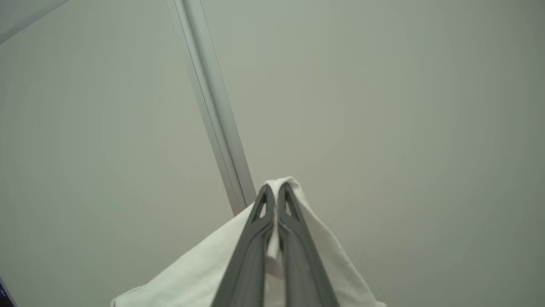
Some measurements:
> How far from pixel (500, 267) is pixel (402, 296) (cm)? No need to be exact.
20
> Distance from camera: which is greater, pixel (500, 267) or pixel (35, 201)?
pixel (35, 201)
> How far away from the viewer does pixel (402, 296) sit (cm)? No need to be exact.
41
